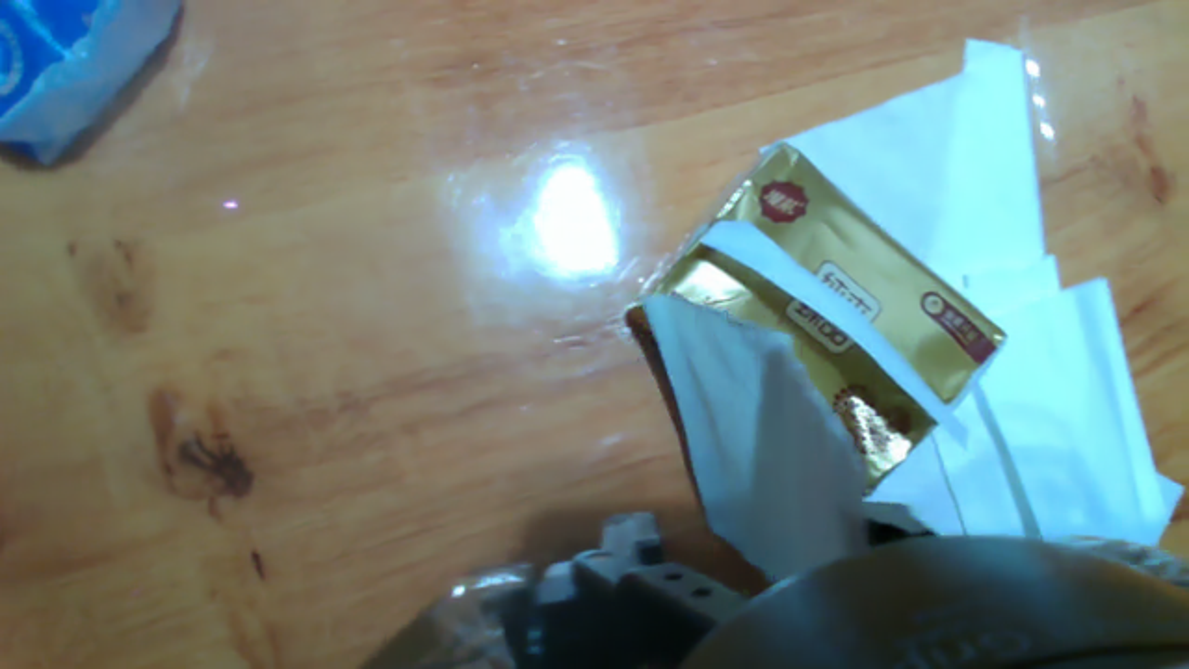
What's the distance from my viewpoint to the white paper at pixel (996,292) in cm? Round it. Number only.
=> 38
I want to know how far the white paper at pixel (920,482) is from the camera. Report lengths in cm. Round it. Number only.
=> 37
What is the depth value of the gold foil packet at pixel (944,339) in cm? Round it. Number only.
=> 32
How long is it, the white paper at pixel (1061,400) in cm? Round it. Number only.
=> 10
